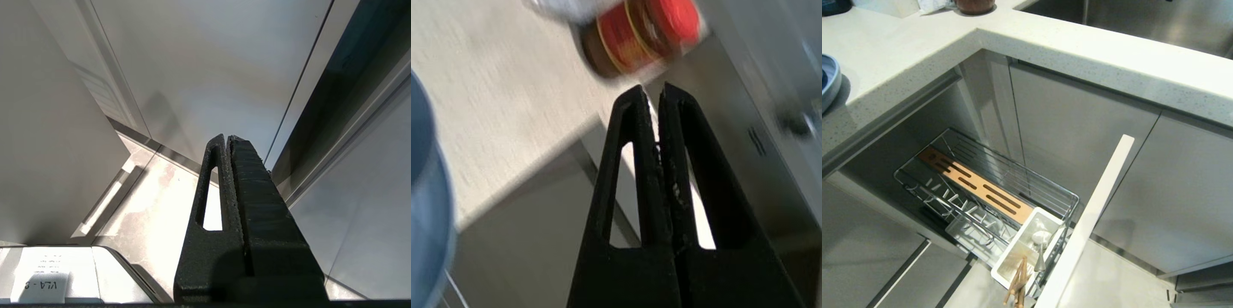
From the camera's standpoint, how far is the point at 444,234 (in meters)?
0.29

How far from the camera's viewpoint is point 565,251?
2.169ft

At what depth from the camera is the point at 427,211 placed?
11.73 inches

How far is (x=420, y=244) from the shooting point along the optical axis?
0.961ft
